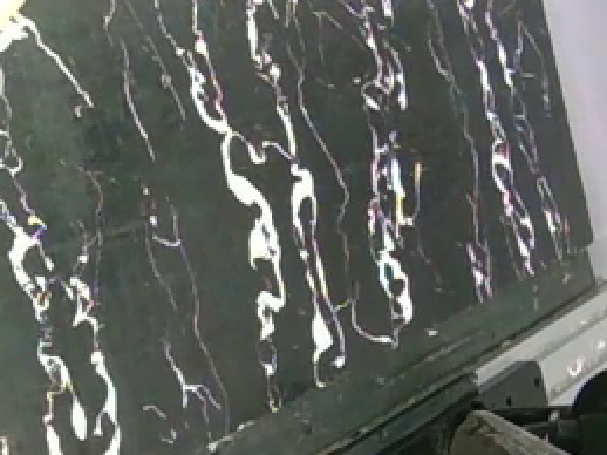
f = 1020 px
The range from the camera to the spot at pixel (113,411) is 41 cm.
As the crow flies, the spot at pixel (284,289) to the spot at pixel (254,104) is 9 cm.
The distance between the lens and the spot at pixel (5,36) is 39 cm.
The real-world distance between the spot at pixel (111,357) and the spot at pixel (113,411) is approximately 2 cm.
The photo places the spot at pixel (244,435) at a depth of 47 cm.
